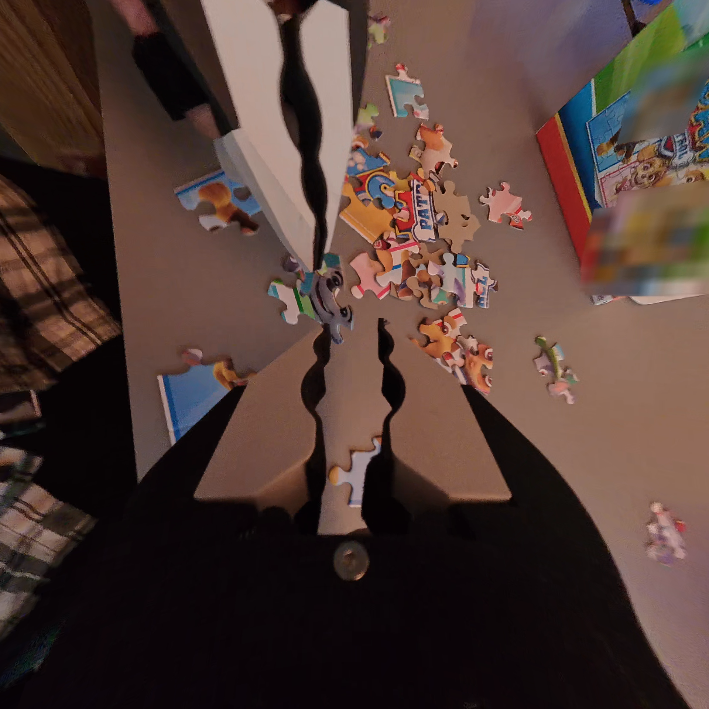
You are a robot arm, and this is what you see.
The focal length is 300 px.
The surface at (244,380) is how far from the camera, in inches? 7.0
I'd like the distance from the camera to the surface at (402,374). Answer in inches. 3.9
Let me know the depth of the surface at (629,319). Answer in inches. 11.5
